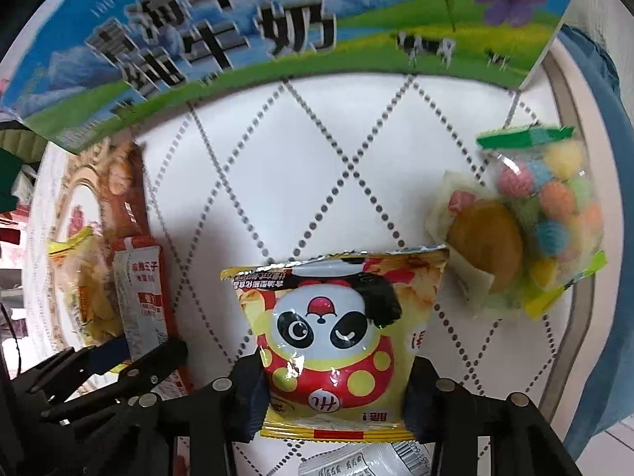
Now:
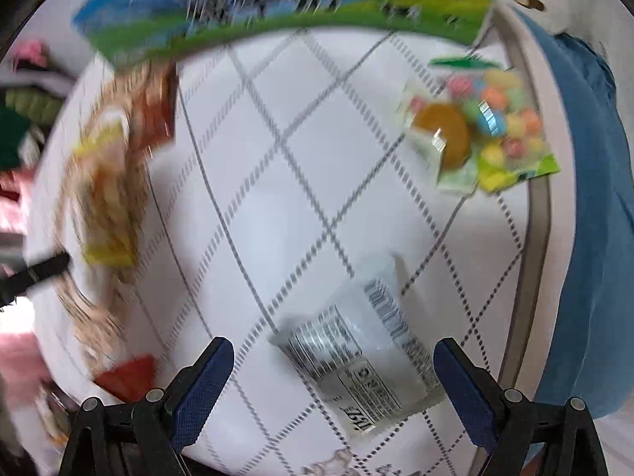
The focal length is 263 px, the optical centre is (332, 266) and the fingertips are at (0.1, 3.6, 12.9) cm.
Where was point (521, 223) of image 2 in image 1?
[559, 329]
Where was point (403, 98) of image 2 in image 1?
[439, 195]
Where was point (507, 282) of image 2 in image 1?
[535, 387]
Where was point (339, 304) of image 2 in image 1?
[366, 456]
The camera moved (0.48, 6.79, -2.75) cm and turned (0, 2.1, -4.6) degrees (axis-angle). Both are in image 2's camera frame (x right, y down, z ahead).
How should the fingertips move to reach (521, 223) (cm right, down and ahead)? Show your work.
Match in image 1: (559, 329)
Lens distortion: too large to triangulate
Estimated depth ≈ 13.6 cm
Right of the camera ≈ 12.3 cm
Down from the camera ≈ -2.8 cm
Offset = (right, down, depth) − fingertips = (12.3, -2.8, 13.6) − (0.1, 3.6, 12.9) = (12.2, -6.4, 0.7) cm
If I closed now, would that point be between the fingertips? no
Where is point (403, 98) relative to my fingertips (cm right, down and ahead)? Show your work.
Match in image 1: (439, 195)
Lens distortion: too large to triangulate
Estimated depth ≈ 13.8 cm
Right of the camera ≈ 4.6 cm
Down from the camera ≈ -10.7 cm
Offset = (right, down, depth) − fingertips = (4.6, -10.7, 13.8) − (0.1, 3.6, 12.9) = (4.5, -14.3, 0.9) cm
If I closed now, would that point be between the fingertips? no
